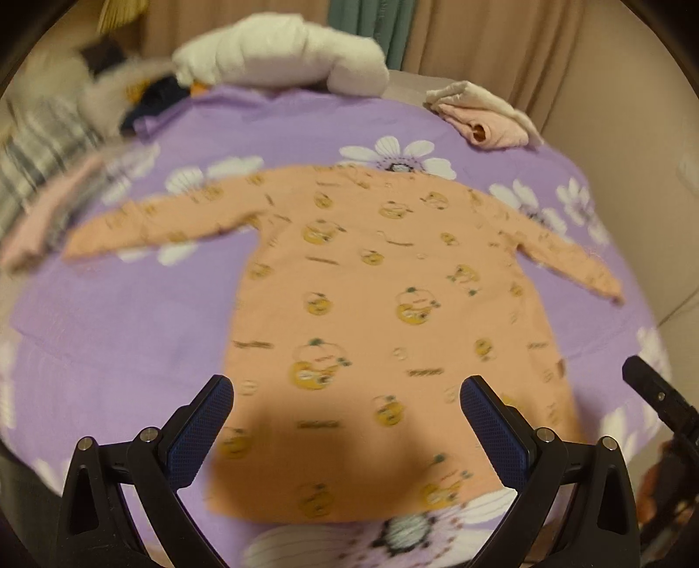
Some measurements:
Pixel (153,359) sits 19.5 cm from the camera.
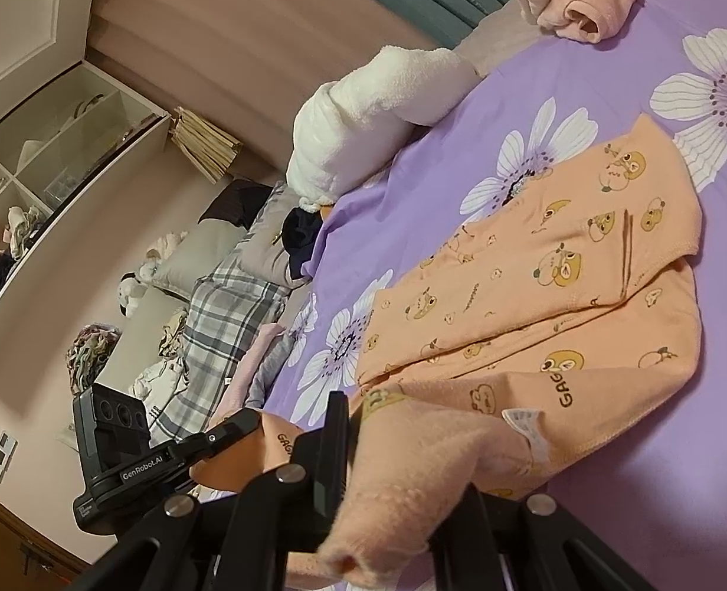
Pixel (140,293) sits 139.0 cm from the camera.
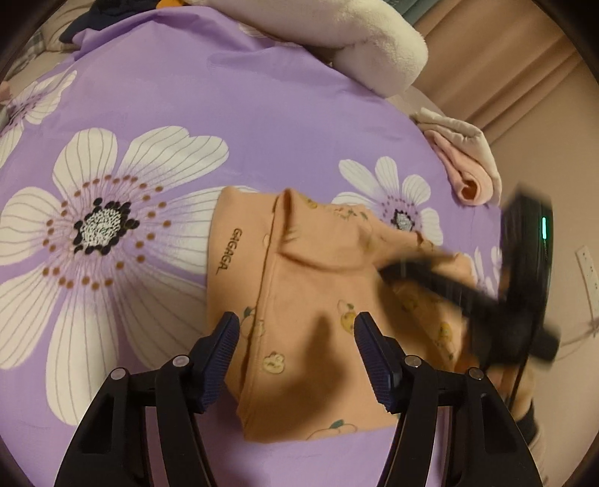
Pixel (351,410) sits 12.5 cm from the camera.
